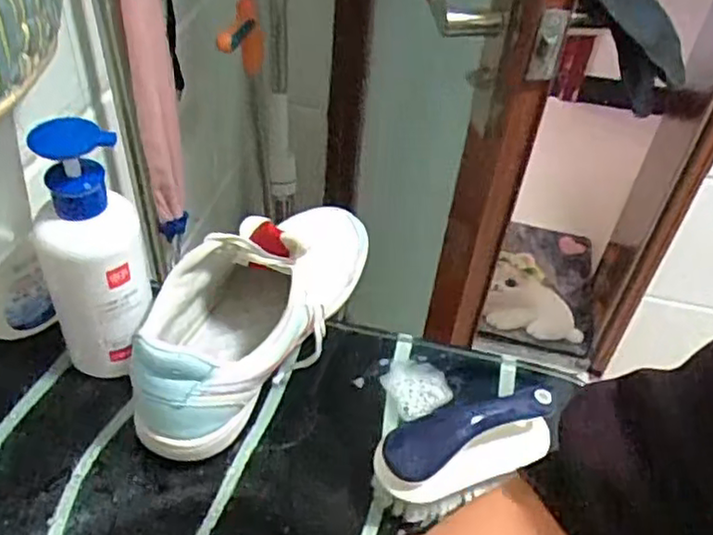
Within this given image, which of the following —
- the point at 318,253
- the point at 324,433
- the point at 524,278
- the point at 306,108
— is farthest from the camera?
the point at 524,278

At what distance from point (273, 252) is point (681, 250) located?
1.01 metres

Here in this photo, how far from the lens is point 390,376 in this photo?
0.56 m

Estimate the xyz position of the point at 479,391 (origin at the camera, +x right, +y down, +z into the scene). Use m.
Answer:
(0.101, 0.103, 0.553)

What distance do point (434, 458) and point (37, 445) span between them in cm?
28.6

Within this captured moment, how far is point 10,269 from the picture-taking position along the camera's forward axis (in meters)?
0.51

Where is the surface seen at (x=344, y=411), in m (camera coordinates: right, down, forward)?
(-0.009, 0.116, 0.541)

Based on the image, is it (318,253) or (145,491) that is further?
(318,253)

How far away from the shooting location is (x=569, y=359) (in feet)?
5.14

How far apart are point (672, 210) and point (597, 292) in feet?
1.50

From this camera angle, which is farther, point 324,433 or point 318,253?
point 318,253

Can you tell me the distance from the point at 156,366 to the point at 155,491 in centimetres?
11.0

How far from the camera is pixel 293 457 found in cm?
52.0

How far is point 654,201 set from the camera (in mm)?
1481

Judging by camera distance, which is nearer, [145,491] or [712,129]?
[145,491]

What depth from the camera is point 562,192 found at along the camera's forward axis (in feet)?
5.93

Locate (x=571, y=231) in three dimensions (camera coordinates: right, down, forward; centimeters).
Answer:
(60.1, -10.0, 187.5)

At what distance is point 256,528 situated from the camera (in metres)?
0.48

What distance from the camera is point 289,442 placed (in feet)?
1.72

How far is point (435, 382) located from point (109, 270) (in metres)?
0.27

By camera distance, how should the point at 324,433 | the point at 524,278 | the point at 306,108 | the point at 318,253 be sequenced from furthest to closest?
the point at 524,278 > the point at 306,108 > the point at 318,253 > the point at 324,433

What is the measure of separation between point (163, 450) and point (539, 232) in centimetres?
153.8

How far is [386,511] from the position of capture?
0.47 m
